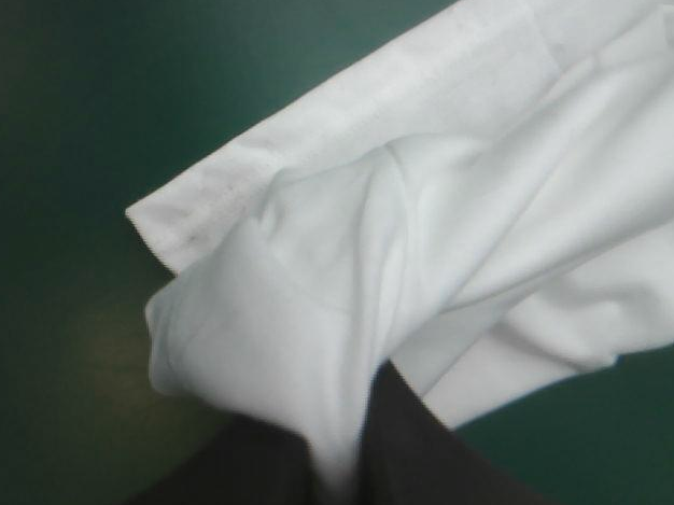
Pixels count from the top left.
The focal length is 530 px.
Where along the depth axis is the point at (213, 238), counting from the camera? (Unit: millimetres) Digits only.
189

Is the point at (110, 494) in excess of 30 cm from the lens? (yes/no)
no

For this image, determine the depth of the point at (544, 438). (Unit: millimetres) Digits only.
207

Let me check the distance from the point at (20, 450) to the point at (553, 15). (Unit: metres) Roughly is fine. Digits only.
0.25

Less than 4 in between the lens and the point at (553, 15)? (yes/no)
no

